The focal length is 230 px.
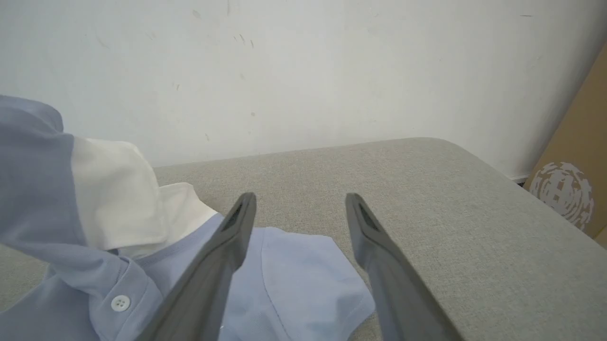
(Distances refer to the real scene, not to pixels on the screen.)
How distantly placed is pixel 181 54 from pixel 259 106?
0.190 meters

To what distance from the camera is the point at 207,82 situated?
514 mm

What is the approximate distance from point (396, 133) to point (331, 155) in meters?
0.301

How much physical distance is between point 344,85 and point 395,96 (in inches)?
5.47

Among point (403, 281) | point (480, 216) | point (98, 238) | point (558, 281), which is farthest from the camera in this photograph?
point (480, 216)

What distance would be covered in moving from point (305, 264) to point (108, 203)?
18.7 centimetres

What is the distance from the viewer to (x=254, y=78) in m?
0.523

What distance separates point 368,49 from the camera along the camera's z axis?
20.26 inches

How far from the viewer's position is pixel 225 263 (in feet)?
0.241

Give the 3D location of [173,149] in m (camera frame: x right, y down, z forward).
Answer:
(-0.333, -0.054, 0.601)

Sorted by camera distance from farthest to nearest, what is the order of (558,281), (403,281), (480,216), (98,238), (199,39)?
(199,39), (480,216), (558,281), (98,238), (403,281)

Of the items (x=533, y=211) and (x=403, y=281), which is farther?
(x=533, y=211)

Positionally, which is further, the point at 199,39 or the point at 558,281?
the point at 199,39

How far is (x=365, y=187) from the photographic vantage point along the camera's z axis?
13.85 inches

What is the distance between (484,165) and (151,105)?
0.692 m

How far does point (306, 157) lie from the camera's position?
0.454m

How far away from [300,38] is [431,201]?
0.403 meters

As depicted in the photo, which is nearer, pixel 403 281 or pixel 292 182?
pixel 403 281

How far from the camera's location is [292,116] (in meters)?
0.590

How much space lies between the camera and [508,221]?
11.24 inches

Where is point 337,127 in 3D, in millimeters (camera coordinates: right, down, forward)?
(95, -114, 624)

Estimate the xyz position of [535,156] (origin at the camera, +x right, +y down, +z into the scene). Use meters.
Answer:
(0.810, -0.049, 0.773)

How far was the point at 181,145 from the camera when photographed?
0.599 m
